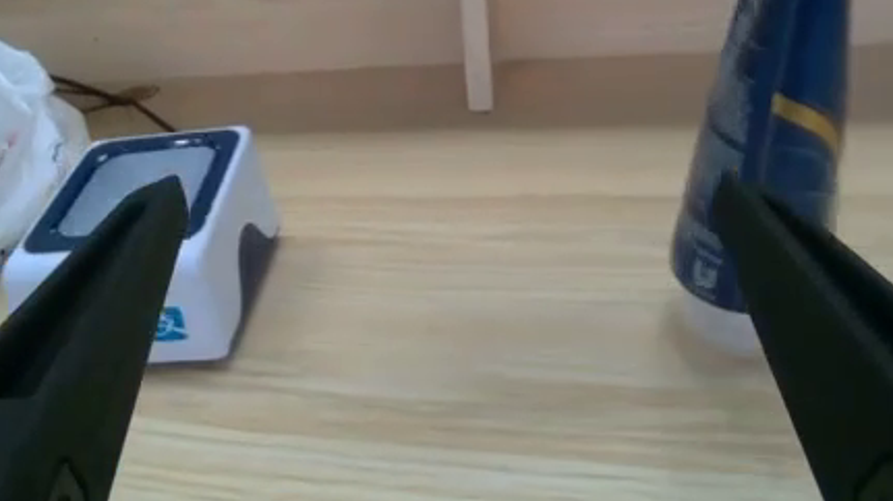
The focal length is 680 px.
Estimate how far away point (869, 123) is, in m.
0.413
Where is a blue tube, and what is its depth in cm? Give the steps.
Position in the image: (771, 98)
Endpoints: (714, 82), (843, 114)
Span in pixels = √((843 - 714)² + (114 - 82)²) = 133 px
Physical span ≈ 3.9 cm
Depth = focal length · physical span / span in pixels = 680 · 3.9 / 133 = 19.9 cm
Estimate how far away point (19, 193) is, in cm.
42.1
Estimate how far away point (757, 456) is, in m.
0.242
